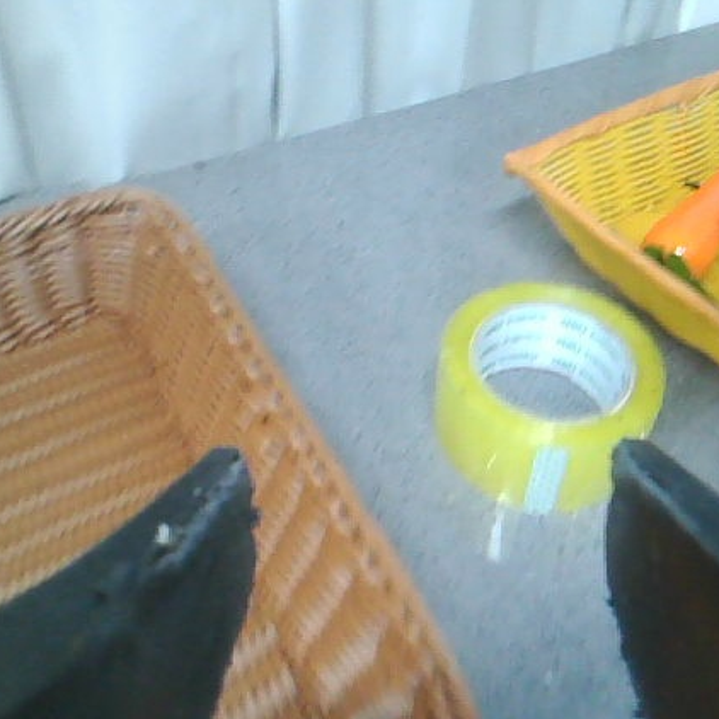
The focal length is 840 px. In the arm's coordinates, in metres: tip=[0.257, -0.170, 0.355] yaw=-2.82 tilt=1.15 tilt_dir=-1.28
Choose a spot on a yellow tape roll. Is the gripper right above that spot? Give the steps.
Yellow tape roll: at (539, 464)
Spot straight below the gripper: below the picture
Offset right in the picture ≈ 0.072 m
Offset up in the picture ≈ 0.162 m
Picture right, in the arm's axes = (cos(yaw), sin(yaw)) = (cos(-2.82), sin(-2.82)) = (-0.949, -0.316)
Picture up, in the arm's axes = (-sin(yaw), cos(yaw)) = (0.316, -0.949)
Move = offset right × picture right + offset up × picture up = 0.072 × (-0.949, -0.316) + 0.162 × (0.316, -0.949) = (-0.017, -0.176) m
Goal = tip + move = (0.257, -0.170) + (-0.017, -0.176) = (0.240, -0.346) m
Distance to move = √((-0.017)² + (-0.176)²) = 0.177 m
Lined up (within 0.02 m)? 0.177 ≥ 0.02, so no
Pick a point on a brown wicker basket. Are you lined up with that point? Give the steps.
Brown wicker basket: at (74, 353)
Spot straight below the gripper: below the picture
Offset right in the picture ≈ -0.158 m
Offset up in the picture ≈ 0.228 m
Picture right, in the arm's axes = (cos(yaw), sin(yaw)) = (cos(-2.82), sin(-2.82)) = (-0.949, -0.316)
Picture up, in the arm's axes = (-sin(yaw), cos(yaw)) = (0.316, -0.949)
Move = offset right × picture right + offset up × picture up = -0.158 × (-0.949, -0.316) + 0.228 × (0.316, -0.949) = (0.222, -0.166) m
Goal = tip + move = (0.257, -0.170) + (0.222, -0.166) = (0.479, -0.336) m
Distance to move = √(0.222² + (-0.166)²) = 0.277 m
Lined up (within 0.02 m)? 0.277 ≥ 0.02, so no
